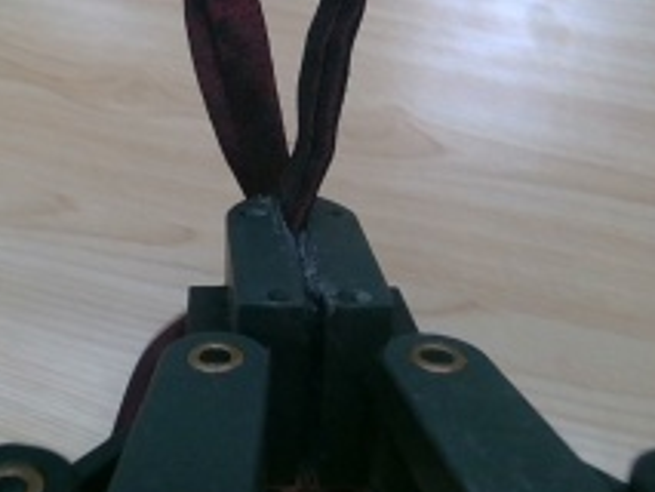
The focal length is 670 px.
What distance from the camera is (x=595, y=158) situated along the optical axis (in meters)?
0.260

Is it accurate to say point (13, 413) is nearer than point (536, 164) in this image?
Yes

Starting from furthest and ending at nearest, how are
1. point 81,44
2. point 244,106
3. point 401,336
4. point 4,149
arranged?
point 81,44 > point 4,149 > point 244,106 > point 401,336

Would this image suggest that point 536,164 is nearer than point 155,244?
No

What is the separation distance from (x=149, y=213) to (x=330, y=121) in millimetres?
137

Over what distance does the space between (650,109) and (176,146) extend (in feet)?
0.599

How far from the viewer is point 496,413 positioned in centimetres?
6.9

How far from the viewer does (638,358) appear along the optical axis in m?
0.222

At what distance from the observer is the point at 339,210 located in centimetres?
12.4

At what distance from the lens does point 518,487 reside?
5.8 centimetres

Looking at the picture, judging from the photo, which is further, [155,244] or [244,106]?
[155,244]

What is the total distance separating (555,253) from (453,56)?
0.095 meters

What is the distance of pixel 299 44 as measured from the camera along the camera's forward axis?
0.282m

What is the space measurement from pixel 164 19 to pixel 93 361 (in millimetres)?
157

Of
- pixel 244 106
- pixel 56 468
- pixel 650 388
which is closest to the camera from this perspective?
pixel 56 468

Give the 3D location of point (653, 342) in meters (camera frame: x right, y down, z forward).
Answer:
(0.100, 0.030, 0.225)

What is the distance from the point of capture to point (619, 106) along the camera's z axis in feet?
0.898

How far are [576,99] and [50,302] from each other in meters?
0.212

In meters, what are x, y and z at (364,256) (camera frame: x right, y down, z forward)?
(0.005, 0.001, 0.096)

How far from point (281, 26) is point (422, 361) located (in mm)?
237

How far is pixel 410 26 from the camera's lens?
291 millimetres

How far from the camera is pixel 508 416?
0.069 meters

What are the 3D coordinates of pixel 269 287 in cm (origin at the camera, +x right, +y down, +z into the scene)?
(-0.8, 0.5, 8.6)
